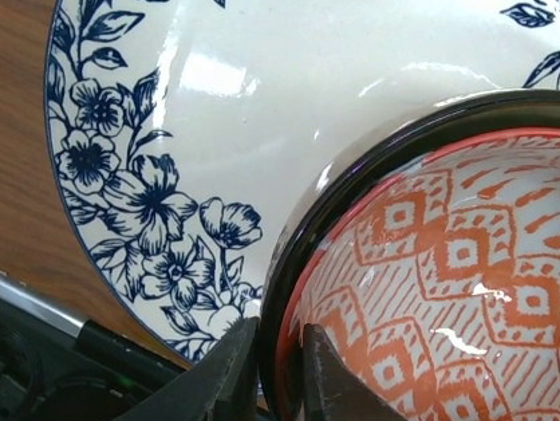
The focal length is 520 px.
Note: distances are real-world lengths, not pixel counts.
**Now find how far the point at (480, 142) is from the point at (393, 314).**
3 in

**Now find how far the point at (287, 329) is from the point at (212, 93).**
4 in

**Now find how far the point at (86, 359) is from the point at (406, 315).**
7 in

**What's the distance from my viewpoint to the point at (287, 329)?**
5 in

**How much more remote from the camera is the point at (320, 157) than the point at (406, 315)?**
1 in

**Could you check which is nearer to the camera, the point at (480, 142) or the point at (393, 314)?**
the point at (480, 142)

**what depth is the point at (212, 93) at**
8 in

**What's the depth to the point at (86, 359)?**
11 in

